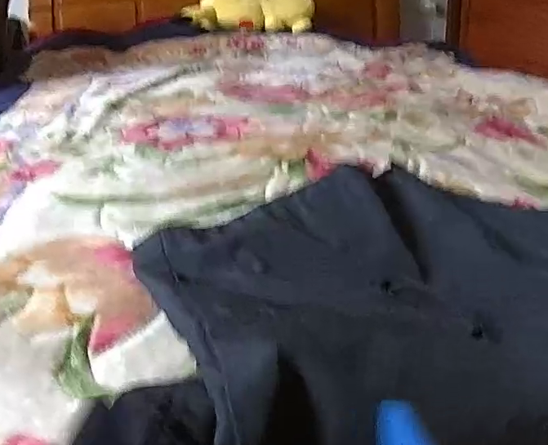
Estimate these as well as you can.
(1) Range to the spot at (514, 65)? A rough figure will do. Use a full sentence.
Solution: From where the picture was taken, the spot at (514, 65) is about 1447mm away.
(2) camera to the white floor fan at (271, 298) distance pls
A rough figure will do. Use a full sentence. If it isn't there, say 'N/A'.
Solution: N/A
